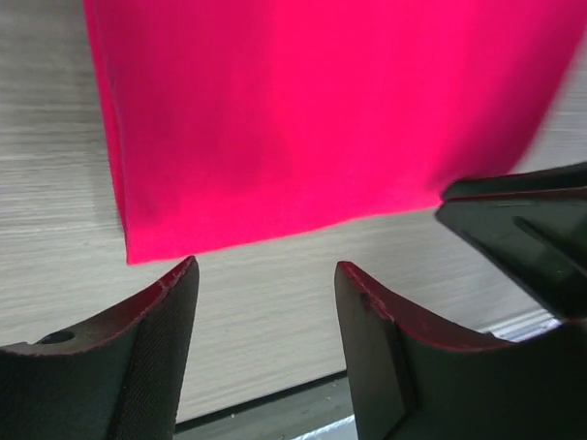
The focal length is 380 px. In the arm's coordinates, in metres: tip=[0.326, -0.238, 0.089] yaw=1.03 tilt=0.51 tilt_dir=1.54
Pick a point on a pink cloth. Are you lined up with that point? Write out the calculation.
Pink cloth: pixel (273, 110)
Where the gripper would land: (220, 193)
Offset right in the image ≈ 0.028 m
Offset up in the image ≈ 0.040 m
Image right, in the arm's axes = (cos(yaw), sin(yaw)) = (cos(1.03), sin(1.03)) = (0.515, 0.857)
Image up, in the arm's axes = (-sin(yaw), cos(yaw)) = (-0.857, 0.515)
Move = offset right * image right + offset up * image up = 0.028 * (0.515, 0.857) + 0.040 * (-0.857, 0.515) = (-0.020, 0.045) m
Target = tip + move = (0.326, -0.238) + (-0.020, 0.045) = (0.306, -0.193) m
Distance to move = sqrt((-0.020)^2 + 0.045^2) = 0.049 m
Lined up (within 0.02 m)? 0.049 >= 0.02, so no
